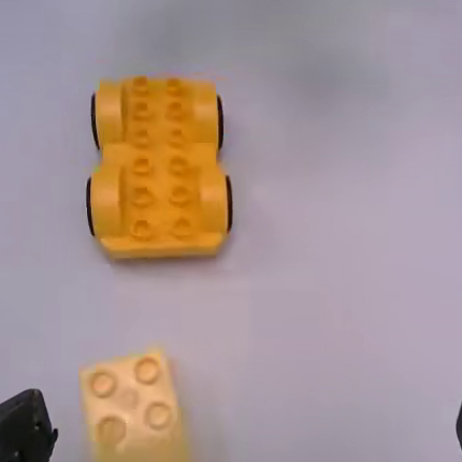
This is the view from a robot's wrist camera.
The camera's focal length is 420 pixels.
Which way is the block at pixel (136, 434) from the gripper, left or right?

Left.

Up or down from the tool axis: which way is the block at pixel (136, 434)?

Down.

